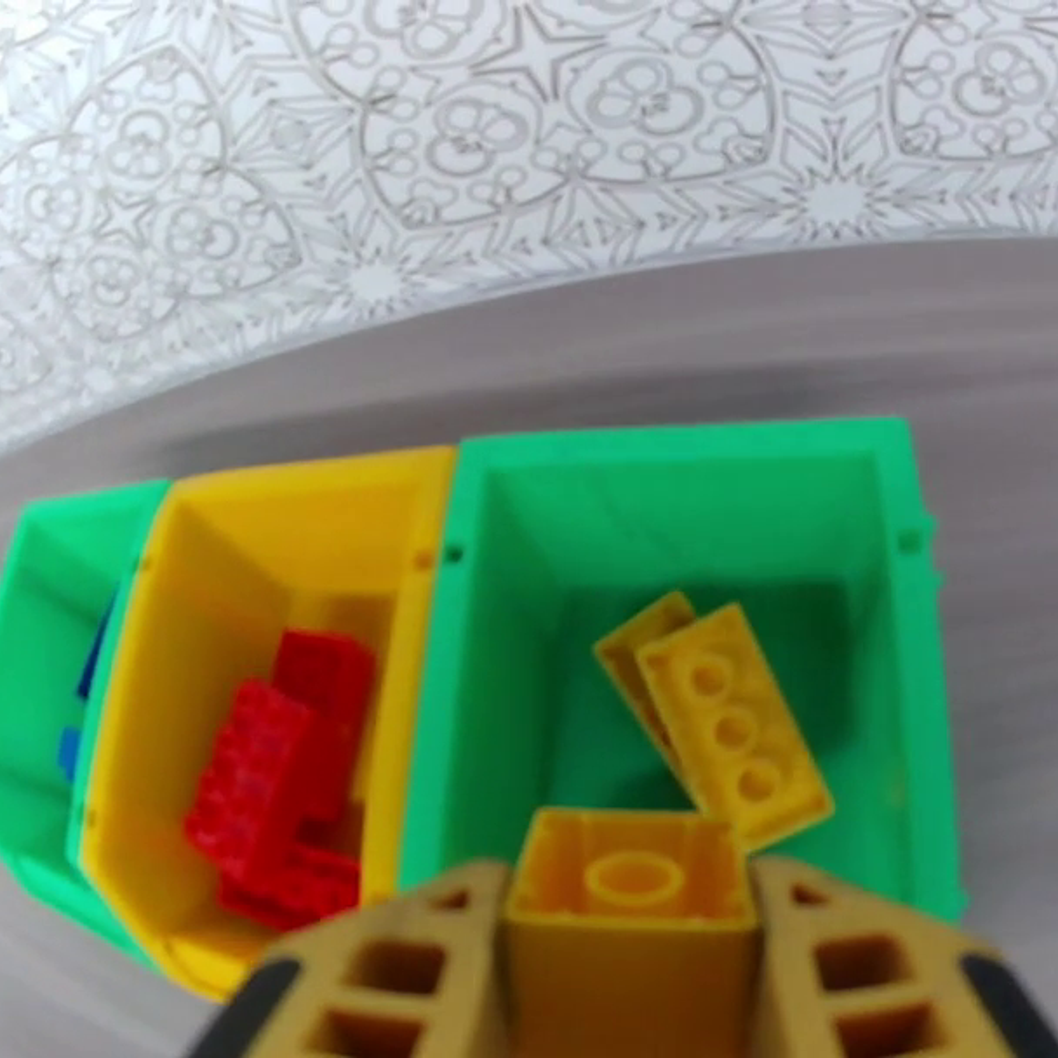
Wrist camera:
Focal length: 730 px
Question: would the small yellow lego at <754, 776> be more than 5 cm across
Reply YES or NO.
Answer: NO

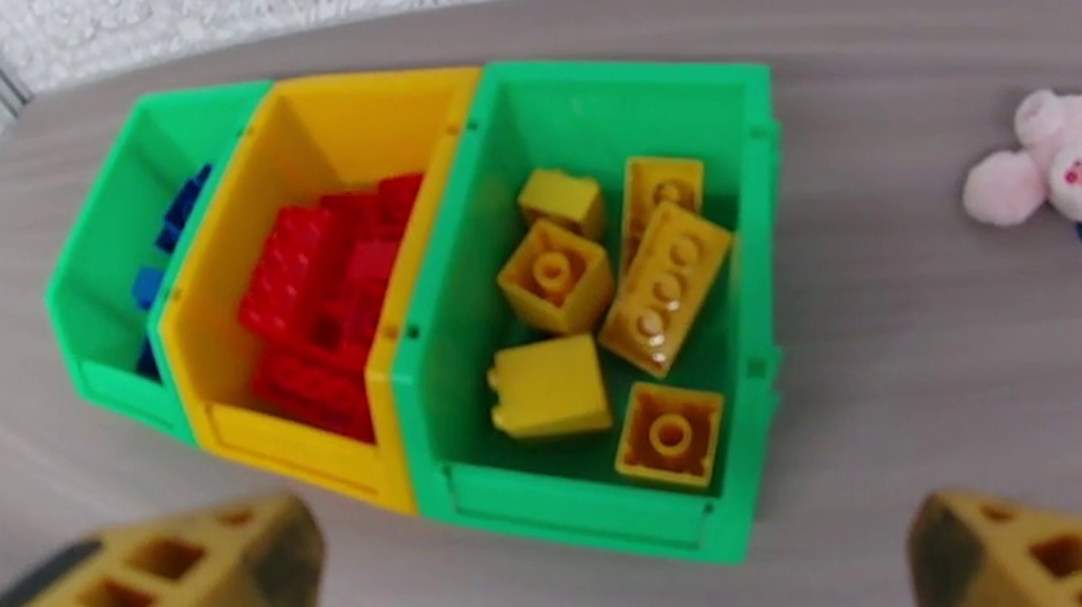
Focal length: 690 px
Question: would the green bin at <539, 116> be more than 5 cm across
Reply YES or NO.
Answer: YES

